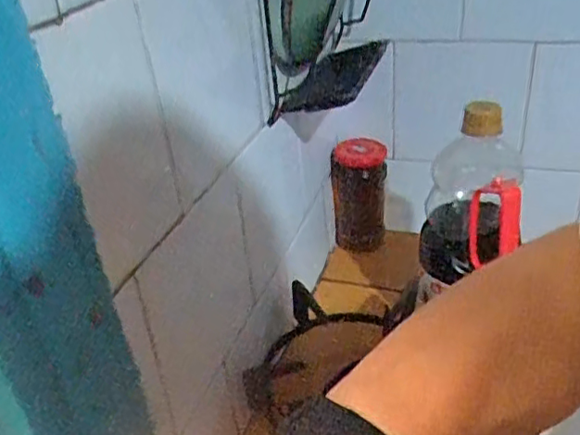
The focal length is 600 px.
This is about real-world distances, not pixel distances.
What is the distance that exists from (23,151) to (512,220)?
498mm

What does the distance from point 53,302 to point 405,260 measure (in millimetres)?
561

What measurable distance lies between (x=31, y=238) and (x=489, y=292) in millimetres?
207

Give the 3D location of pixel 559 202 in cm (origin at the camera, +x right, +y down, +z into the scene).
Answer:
(39.1, -2.2, 87.4)

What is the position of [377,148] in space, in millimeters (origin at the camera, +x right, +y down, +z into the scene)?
(110, -87, 756)

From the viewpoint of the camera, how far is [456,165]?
0.636 meters

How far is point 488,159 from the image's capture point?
0.607m

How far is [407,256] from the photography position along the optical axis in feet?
2.595

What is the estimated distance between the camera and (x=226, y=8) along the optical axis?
0.496 meters

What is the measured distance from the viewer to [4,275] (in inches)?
10.87

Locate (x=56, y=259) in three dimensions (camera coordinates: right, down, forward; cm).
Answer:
(-11.6, 2.1, 29.8)

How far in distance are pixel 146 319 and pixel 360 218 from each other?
444mm

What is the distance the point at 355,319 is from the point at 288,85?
0.268 meters

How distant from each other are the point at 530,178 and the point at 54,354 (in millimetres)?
657

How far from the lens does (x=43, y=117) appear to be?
27.7cm

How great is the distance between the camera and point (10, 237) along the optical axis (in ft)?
0.897

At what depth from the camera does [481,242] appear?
666mm

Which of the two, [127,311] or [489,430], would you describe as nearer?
[489,430]

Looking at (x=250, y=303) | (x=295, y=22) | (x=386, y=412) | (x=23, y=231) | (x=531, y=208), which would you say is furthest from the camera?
(x=531, y=208)

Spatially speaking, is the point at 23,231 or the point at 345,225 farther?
the point at 345,225

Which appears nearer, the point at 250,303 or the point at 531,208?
the point at 250,303

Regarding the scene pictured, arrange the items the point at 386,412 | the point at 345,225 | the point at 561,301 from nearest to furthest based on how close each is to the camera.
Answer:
the point at 386,412, the point at 561,301, the point at 345,225

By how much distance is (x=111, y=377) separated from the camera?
0.354 meters
